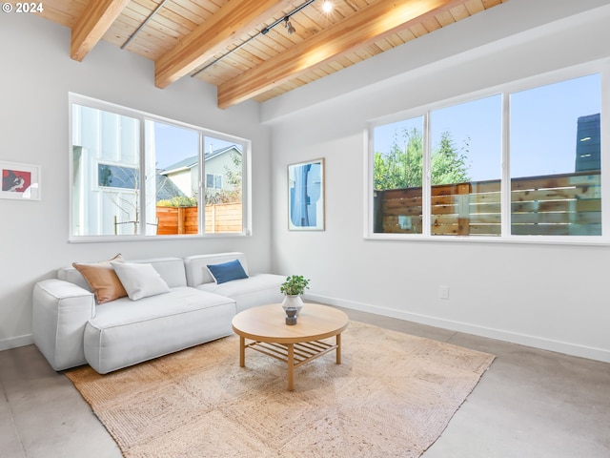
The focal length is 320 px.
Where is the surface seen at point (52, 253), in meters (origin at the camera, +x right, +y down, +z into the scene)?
(-2.33, 0.22, 2.98)

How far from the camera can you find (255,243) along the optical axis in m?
4.83

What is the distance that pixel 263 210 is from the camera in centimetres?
494

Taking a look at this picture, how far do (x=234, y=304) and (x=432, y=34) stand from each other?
3.17m

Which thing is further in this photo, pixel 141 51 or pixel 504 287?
pixel 141 51

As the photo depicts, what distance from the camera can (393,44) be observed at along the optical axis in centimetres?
329

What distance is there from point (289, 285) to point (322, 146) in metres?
2.48

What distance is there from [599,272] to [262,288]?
9.86 feet

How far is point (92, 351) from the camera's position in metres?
2.21

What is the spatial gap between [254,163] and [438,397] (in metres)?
3.84

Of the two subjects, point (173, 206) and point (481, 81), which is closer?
point (481, 81)

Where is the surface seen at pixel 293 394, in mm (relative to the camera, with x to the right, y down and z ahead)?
(-73, 1017, 1979)

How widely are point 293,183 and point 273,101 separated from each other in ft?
4.00

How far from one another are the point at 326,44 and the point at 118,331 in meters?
2.99

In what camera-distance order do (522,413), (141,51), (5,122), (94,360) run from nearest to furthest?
(522,413) → (94,360) → (5,122) → (141,51)

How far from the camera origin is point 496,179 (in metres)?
3.06

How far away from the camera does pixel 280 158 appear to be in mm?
4898

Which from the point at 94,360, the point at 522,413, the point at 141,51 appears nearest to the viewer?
the point at 522,413

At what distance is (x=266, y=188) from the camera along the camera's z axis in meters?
4.98

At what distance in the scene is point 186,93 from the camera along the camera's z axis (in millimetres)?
4016

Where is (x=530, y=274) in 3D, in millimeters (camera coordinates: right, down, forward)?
(1957, 393, 2793)

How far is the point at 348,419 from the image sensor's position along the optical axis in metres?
1.73

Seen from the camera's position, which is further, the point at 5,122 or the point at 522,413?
the point at 5,122
